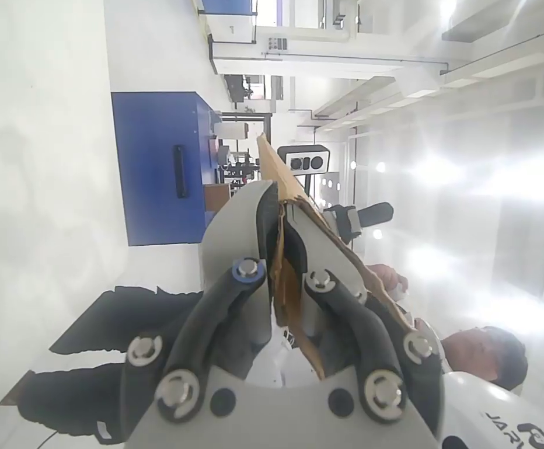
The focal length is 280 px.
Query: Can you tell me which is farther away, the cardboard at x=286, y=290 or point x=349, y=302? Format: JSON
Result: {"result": "cardboard at x=286, y=290"}
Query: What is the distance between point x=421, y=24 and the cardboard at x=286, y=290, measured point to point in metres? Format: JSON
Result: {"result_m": 7.66}
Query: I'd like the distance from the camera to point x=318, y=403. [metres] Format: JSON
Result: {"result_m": 0.06}
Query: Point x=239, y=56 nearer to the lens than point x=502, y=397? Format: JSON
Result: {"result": false}
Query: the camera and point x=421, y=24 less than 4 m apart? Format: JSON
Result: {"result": false}
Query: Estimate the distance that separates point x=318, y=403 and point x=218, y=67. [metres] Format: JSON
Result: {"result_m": 7.24}
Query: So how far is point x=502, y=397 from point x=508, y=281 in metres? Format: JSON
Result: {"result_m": 7.27}
